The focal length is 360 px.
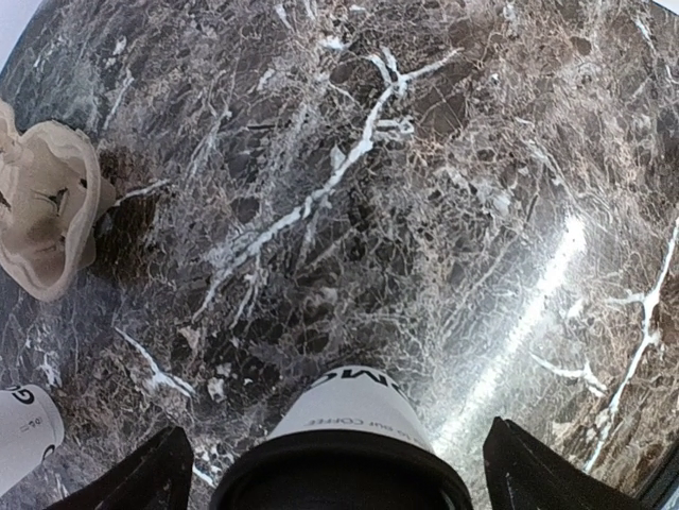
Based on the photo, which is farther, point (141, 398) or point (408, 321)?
point (141, 398)

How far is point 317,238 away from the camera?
0.655 feet

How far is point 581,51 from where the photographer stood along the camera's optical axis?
0.579ft

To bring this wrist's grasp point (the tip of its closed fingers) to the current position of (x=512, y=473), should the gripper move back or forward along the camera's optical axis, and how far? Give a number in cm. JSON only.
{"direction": "back", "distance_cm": 1.7}

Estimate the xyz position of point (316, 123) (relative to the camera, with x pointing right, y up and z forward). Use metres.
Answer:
(-0.008, 0.075, 0.198)

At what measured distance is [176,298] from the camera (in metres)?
0.21

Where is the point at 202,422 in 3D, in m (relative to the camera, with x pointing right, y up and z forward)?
(-0.084, -0.108, 0.212)

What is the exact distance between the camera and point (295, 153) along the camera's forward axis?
200 millimetres

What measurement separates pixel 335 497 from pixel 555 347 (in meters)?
0.17

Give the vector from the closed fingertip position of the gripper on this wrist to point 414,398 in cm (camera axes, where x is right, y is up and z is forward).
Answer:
(4.6, -2.8, 10.4)

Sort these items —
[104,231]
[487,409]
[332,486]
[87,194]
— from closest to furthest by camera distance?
[332,486], [87,194], [487,409], [104,231]

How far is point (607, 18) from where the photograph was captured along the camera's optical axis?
172 mm

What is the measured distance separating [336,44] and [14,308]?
1.082 ft

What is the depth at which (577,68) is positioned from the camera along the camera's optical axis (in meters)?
0.18

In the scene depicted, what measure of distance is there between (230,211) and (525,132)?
0.18 meters

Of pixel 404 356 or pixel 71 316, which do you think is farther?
pixel 71 316

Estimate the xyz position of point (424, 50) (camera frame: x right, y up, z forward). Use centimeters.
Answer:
(5.6, 12.3, 18.9)

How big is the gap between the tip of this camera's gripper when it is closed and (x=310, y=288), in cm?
11.5

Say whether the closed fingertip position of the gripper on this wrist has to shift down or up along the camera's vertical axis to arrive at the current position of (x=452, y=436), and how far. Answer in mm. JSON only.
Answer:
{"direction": "down", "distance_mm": 55}

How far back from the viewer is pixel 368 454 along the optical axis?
0.274 ft

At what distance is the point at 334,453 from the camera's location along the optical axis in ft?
0.27

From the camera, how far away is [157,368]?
0.702 ft

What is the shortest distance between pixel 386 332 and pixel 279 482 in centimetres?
12.7

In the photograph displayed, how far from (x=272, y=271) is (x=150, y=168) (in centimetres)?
10.6

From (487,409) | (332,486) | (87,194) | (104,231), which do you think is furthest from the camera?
(104,231)

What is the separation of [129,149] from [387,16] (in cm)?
18.8

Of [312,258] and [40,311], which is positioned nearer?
[312,258]
